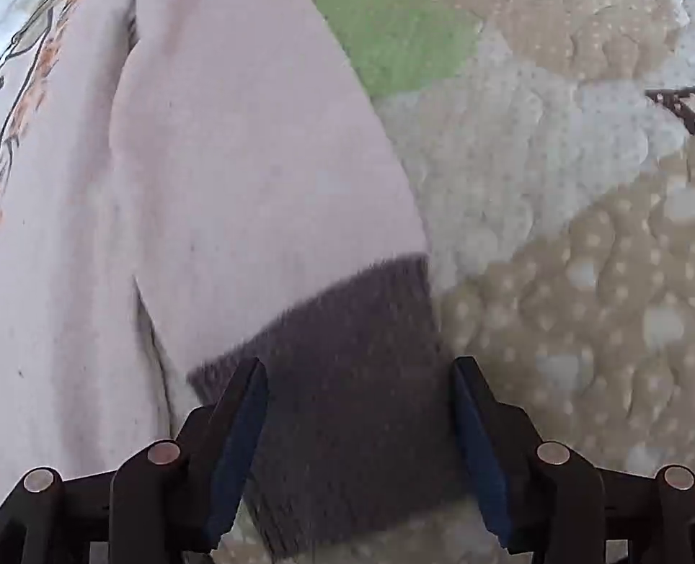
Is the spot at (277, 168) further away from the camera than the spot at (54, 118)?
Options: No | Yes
No

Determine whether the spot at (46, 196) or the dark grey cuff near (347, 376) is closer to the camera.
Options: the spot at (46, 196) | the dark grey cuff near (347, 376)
the dark grey cuff near (347, 376)

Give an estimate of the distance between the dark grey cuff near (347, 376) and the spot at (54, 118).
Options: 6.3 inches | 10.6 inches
10.6 inches

